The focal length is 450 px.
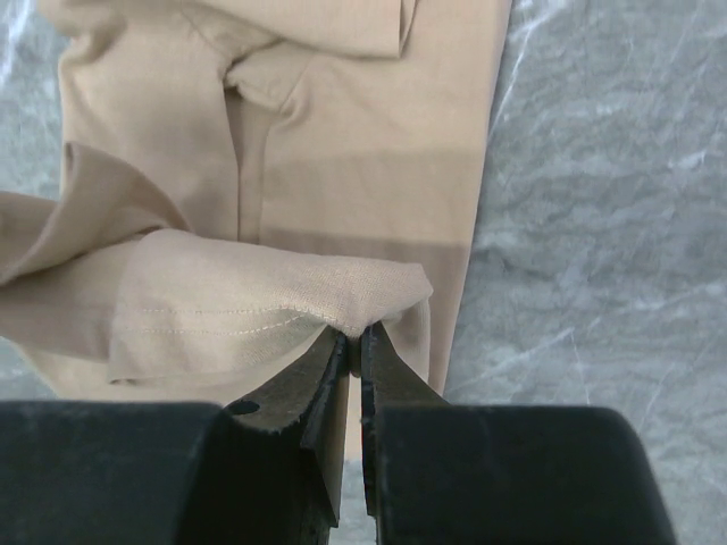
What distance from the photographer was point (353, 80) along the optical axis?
225 millimetres

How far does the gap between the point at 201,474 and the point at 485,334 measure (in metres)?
0.227

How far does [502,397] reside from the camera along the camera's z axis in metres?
0.251

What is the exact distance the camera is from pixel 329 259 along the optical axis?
136mm

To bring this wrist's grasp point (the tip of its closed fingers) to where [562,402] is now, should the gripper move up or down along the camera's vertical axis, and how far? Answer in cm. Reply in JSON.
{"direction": "down", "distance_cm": 5.5}

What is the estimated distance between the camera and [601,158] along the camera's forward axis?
21.8 cm

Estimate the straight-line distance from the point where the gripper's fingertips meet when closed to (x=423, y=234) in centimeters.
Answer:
10.1

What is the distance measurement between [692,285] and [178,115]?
0.930 feet

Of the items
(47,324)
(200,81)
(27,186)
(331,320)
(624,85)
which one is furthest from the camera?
(27,186)

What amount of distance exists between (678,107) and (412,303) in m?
0.173

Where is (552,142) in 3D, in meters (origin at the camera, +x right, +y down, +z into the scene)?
(0.089, -0.063, 0.220)

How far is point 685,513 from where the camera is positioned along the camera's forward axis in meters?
0.252

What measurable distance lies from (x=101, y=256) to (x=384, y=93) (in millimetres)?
148

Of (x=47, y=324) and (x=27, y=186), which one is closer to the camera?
(x=47, y=324)

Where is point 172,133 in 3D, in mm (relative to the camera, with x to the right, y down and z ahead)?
(-109, -75, 242)

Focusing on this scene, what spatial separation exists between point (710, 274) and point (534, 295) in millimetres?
87

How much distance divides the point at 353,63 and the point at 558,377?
19.9 cm

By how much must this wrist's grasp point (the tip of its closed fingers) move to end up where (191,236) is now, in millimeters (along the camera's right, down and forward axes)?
(-61, -31, 14)

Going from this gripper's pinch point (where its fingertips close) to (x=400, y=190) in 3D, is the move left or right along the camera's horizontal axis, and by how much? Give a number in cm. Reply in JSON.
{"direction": "right", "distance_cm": 2.0}

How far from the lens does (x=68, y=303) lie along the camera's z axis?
0.161 m

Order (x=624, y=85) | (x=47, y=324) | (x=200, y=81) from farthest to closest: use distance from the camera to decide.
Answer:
(x=200, y=81)
(x=624, y=85)
(x=47, y=324)

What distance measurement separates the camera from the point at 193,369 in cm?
14.9

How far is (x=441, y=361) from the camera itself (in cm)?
24.8

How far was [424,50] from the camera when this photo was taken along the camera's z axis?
0.711ft

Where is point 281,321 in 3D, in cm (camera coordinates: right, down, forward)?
(-2.7, 1.5, 13.3)

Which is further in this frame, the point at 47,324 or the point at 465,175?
the point at 465,175

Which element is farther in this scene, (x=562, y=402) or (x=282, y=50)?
(x=562, y=402)
